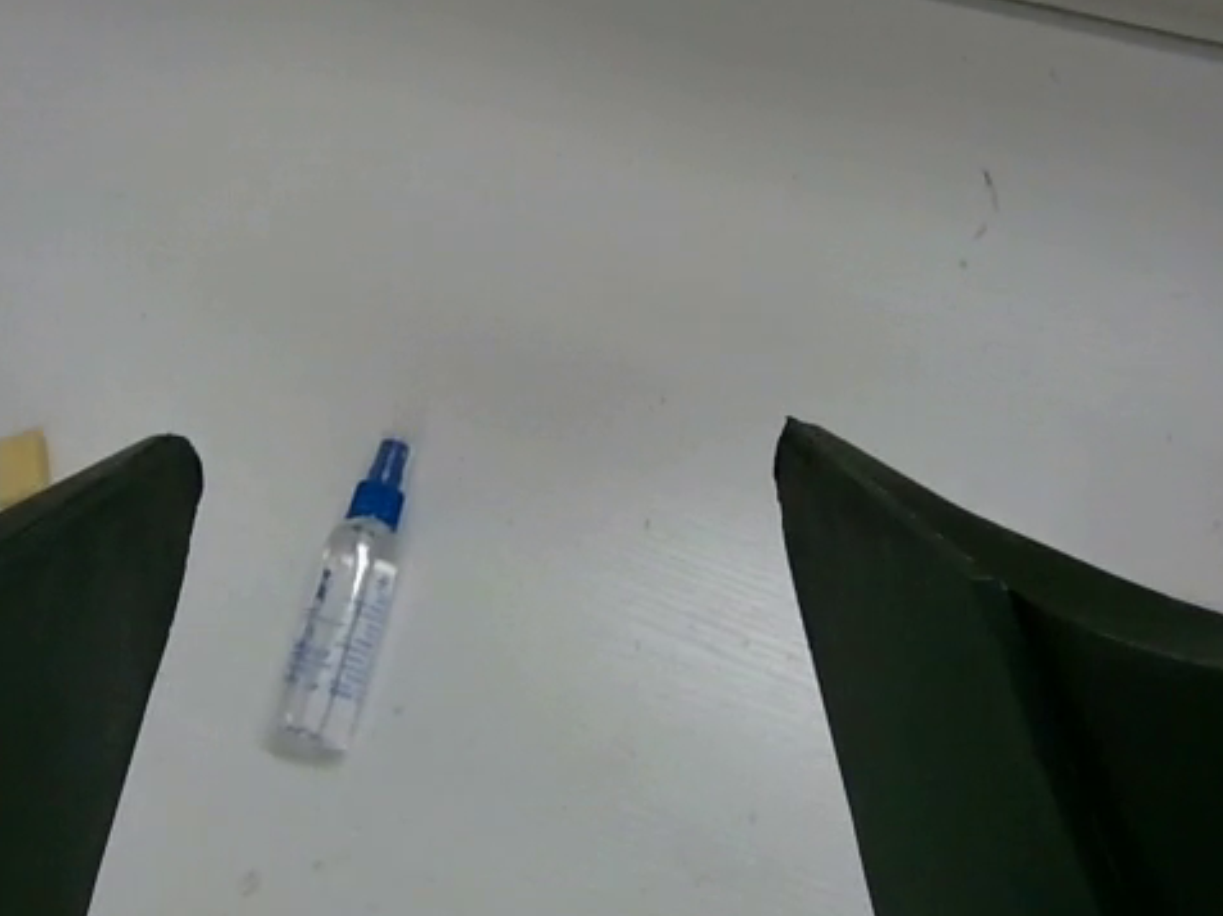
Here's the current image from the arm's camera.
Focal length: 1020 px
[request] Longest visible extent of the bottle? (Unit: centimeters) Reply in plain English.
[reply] End to end, the bottle spans about 14 cm.
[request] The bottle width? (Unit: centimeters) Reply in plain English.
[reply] The physical width of the bottle comes out to 3 cm.
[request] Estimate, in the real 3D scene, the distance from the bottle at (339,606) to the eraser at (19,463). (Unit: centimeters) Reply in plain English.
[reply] The distance of the bottle from the eraser is about 17 cm.
